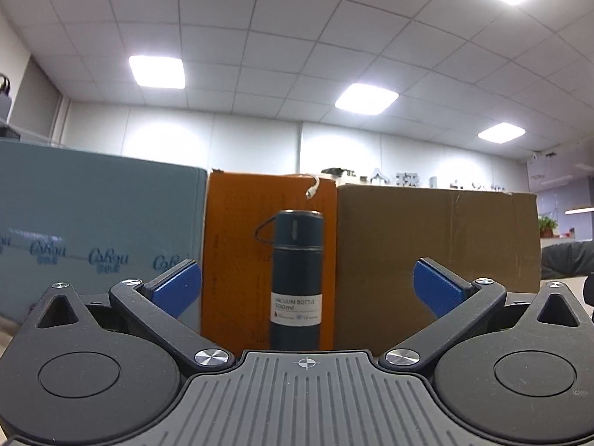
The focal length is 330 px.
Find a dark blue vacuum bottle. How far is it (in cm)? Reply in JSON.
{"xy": [297, 288], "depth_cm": 38.1}
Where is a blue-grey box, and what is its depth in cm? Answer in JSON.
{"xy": [76, 227], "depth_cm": 32.6}
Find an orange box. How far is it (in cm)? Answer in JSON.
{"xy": [242, 258], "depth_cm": 43.8}
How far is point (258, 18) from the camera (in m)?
2.31
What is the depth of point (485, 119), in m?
3.78
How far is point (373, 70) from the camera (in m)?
3.02
